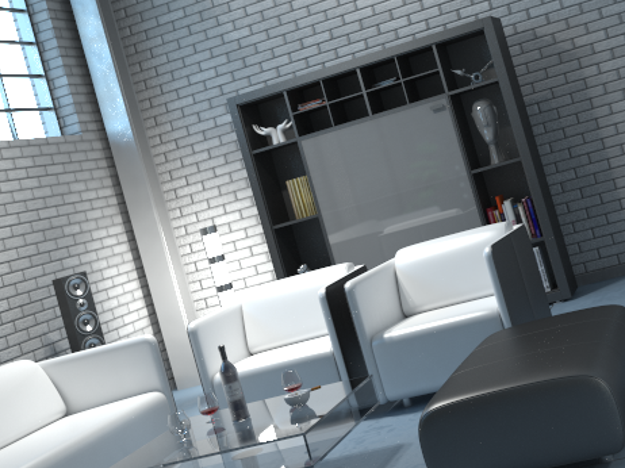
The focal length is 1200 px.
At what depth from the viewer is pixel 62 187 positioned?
840 centimetres

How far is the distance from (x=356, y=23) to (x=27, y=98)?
2.41 metres

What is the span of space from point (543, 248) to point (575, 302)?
618mm

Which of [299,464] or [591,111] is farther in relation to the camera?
[591,111]

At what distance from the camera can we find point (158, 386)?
20.2 ft

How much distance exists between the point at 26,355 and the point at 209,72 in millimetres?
2612

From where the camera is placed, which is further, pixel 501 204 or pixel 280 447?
pixel 501 204

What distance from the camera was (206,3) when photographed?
8925mm

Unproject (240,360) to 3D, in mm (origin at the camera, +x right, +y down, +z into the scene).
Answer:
(-383, 669, 6493)

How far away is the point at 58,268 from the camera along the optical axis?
811cm

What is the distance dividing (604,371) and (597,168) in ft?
14.7

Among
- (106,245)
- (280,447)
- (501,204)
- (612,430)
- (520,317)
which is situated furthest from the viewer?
(106,245)

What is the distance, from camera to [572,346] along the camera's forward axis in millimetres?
4208

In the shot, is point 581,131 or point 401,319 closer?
point 401,319

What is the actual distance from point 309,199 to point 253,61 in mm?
1258

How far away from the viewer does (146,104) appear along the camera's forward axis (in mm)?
9173

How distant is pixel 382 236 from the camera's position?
26.6 feet

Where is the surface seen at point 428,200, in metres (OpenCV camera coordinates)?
(0.77, -0.22, 7.96)

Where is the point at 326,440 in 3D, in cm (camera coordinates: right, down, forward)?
(6, 76, 453)

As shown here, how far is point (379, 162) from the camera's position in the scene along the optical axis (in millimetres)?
8035

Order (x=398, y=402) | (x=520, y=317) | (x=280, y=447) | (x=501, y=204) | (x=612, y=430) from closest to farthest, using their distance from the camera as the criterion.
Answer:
(x=612, y=430)
(x=280, y=447)
(x=520, y=317)
(x=398, y=402)
(x=501, y=204)

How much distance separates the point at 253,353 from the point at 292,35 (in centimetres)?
298

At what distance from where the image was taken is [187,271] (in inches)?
363
